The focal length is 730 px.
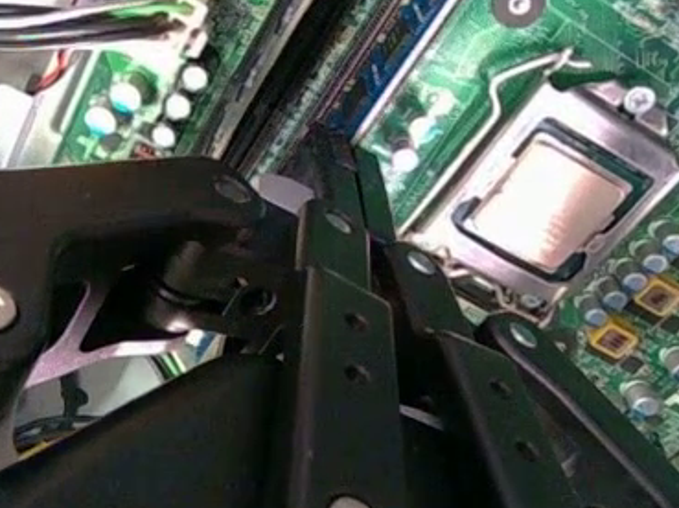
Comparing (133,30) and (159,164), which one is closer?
(159,164)

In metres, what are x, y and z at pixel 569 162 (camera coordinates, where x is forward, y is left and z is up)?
(0.186, -0.057, 0.023)

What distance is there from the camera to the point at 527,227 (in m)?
0.20

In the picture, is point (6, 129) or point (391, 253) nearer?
point (391, 253)

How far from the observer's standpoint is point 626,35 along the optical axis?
173 mm

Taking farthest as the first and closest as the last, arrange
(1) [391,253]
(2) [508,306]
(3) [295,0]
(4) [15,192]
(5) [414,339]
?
(2) [508,306], (3) [295,0], (1) [391,253], (5) [414,339], (4) [15,192]

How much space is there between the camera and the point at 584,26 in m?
0.17

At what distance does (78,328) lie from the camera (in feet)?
0.35

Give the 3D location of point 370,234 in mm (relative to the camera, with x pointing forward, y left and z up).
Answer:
(137, -6, 4)

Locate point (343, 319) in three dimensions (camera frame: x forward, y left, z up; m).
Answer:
(0.096, 0.000, -0.008)

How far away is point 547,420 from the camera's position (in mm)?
114

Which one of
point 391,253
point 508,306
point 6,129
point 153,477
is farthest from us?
point 508,306

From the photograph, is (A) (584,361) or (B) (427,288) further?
(A) (584,361)

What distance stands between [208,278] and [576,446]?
60mm

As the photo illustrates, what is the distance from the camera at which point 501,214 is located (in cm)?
19.5

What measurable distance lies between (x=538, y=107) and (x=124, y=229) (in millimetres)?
116

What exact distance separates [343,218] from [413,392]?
0.117ft

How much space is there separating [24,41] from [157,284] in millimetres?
53

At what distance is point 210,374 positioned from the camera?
0.09 m

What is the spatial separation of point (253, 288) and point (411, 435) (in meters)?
0.04

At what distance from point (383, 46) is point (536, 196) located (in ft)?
0.18

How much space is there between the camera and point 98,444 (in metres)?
0.07

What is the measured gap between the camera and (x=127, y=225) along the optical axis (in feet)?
0.32
